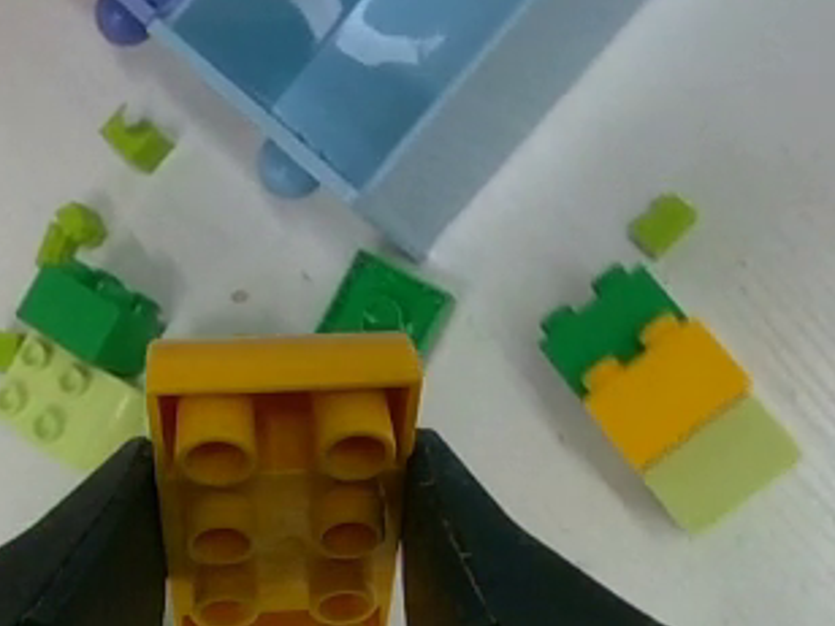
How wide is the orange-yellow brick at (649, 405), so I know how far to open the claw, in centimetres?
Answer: Roughly 2.0 centimetres.
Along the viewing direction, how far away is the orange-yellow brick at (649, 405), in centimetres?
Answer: Maybe 23.4 centimetres.
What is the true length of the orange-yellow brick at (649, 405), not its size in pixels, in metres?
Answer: Estimated 0.030 metres.
